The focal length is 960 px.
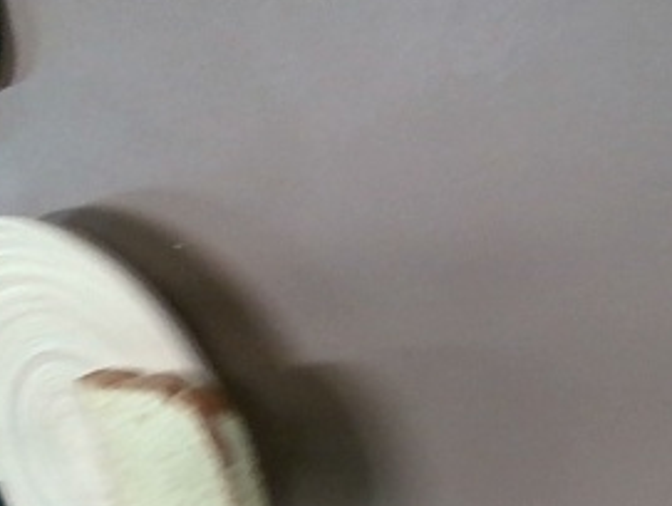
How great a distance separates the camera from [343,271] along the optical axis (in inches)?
18.48

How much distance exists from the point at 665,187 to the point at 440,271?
0.358ft

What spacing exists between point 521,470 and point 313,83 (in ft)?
0.67

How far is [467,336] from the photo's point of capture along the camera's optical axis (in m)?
0.44

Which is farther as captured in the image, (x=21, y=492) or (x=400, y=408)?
(x=21, y=492)

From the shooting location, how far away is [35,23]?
21.38 inches

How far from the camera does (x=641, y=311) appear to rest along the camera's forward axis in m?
0.39

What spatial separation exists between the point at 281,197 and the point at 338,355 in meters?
0.08

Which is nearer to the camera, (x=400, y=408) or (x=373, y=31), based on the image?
(x=373, y=31)

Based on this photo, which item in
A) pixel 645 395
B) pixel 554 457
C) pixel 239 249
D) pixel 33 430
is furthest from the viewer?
pixel 33 430

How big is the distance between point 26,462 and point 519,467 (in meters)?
0.35

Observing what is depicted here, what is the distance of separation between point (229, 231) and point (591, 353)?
0.20 m

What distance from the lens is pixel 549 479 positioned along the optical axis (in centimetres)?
43.3

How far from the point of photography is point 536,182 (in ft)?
1.32

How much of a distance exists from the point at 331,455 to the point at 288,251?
111 millimetres

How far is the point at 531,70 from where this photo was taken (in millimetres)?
395

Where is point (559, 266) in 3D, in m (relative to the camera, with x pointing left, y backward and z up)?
(-0.094, -0.406, -0.006)

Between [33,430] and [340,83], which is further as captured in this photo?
[33,430]

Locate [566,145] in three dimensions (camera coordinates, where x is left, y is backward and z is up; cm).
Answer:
(-9.3, -39.3, 4.3)

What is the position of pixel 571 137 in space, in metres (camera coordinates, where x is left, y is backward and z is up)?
(-0.095, -0.391, 0.045)

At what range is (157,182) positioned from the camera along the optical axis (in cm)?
52.3

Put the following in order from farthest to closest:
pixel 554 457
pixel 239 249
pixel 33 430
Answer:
pixel 33 430
pixel 239 249
pixel 554 457

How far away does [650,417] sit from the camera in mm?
399
